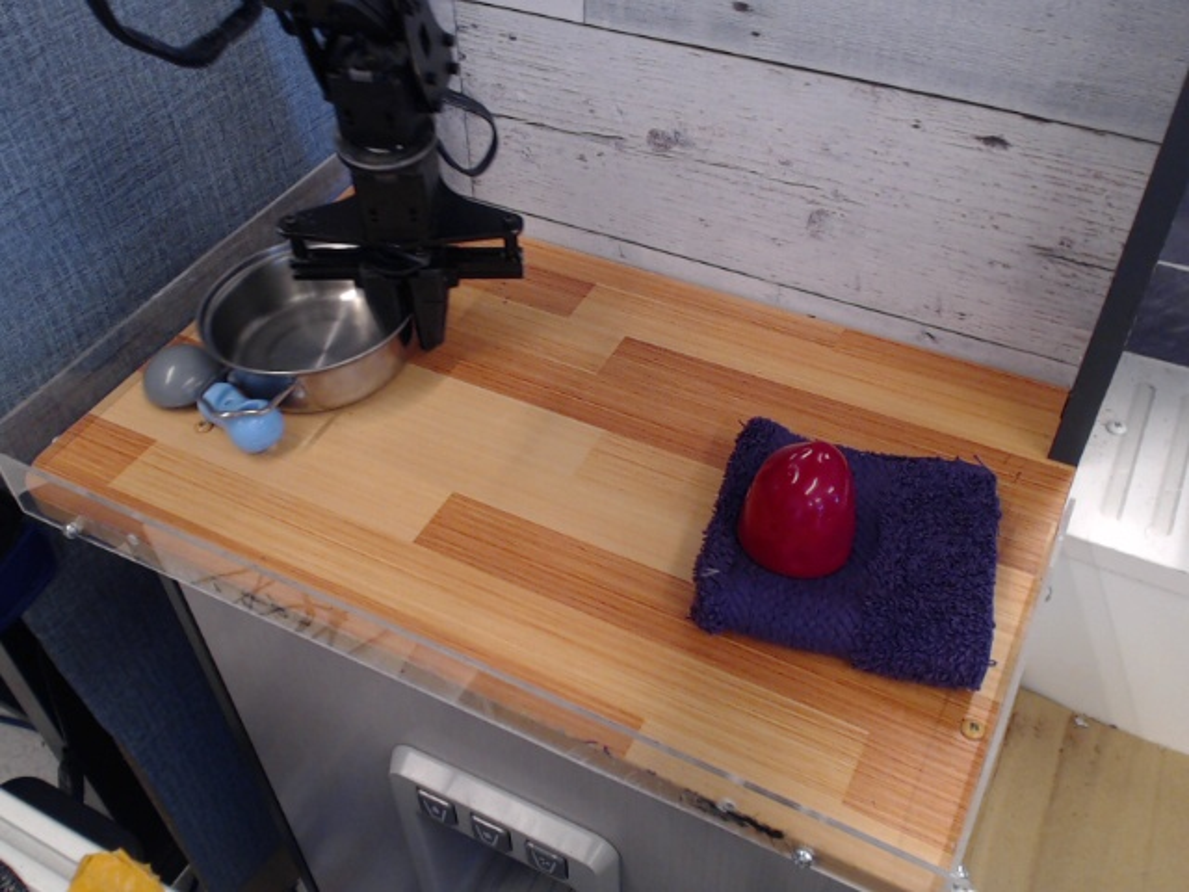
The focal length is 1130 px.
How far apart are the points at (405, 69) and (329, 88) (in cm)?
3.6
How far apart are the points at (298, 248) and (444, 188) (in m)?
0.068
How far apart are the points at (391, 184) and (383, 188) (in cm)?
0.4
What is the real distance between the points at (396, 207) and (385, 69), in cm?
6.2
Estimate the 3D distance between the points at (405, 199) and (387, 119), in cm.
3.9
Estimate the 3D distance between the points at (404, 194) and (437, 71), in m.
0.051
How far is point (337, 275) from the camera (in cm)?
49.6
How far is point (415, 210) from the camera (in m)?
0.460
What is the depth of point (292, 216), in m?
0.482
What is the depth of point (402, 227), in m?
0.467
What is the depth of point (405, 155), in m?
0.435
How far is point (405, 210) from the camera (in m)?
0.460
